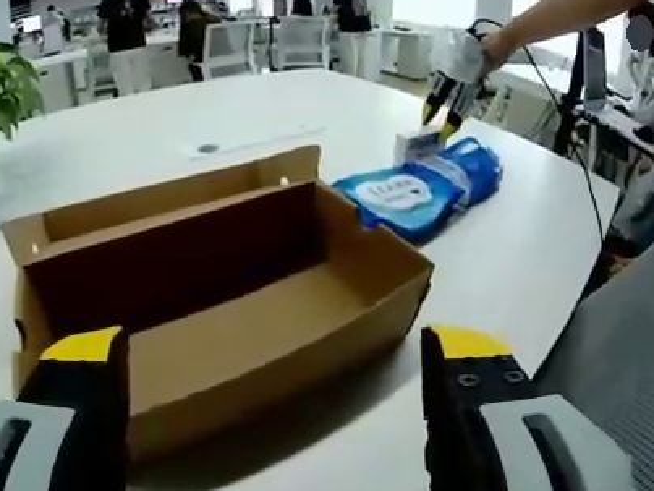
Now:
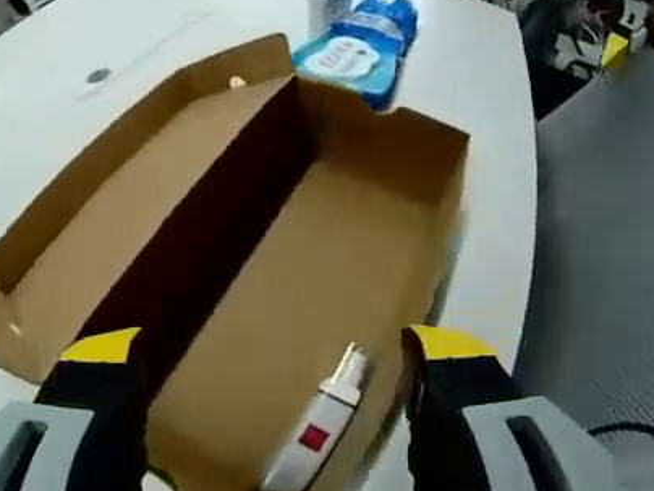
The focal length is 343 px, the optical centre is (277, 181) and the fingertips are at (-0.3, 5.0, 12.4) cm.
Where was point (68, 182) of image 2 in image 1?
[135, 198]
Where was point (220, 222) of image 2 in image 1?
[205, 261]
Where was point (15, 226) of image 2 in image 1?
[83, 203]
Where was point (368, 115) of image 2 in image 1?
[355, 227]
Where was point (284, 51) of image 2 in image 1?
[315, 159]
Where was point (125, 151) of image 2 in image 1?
[186, 200]
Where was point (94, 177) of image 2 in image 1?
[155, 206]
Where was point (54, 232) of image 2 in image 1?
[107, 224]
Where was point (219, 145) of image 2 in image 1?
[225, 205]
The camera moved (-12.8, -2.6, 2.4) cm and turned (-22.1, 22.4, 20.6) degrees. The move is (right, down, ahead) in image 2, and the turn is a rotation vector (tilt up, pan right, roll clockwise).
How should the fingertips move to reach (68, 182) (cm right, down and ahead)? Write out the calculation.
Match in image 1: (135, 198)
Lens distortion: too large to triangulate
Estimated depth ≈ 27.5 cm
Right of the camera ≈ -19.3 cm
Down from the camera ≈ 0.1 cm
From the fingertips = (right, down, depth) - fingertips = (-19.3, 0.1, 27.5) - (-0.3, 5.0, 12.4) = (-19.0, -4.9, 15.1) cm
Between the fingers? no
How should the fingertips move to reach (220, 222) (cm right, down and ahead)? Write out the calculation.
Match in image 1: (205, 261)
Lens distortion: small
Without the rotation = (205, 261) rotated by (22.1, -22.4, -20.6) degrees = (65, 180)
Disparity in x = 65 - 220 = -155 px
Pixels from centre = 65 - 277 = -212 px
Depth = (focal length · move right - pixels from centre · move ahead) / disparity = (343 · (-12.8) - (-212) · 2.4) / (-155) = (-4390.4 - (-508.8)) / (-155) = -3881.6 / (-155) = 25.0 cm
Right of the camera = (x - centre x) · depth / focal length = (220 - 277) · 25.0 / 343 = -4.2 cm
Down from the camera = (y - centre y) · depth / focal length = (222 - 181) · 25.0 / 343 = 3.0 cm
From the fingertips = (right, down, depth) - fingertips = (-4.2, 3.0, 25.0) - (-0.3, 5.0, 12.4) = (-3.9, -2.0, 12.6) cm
Between the fingers? no
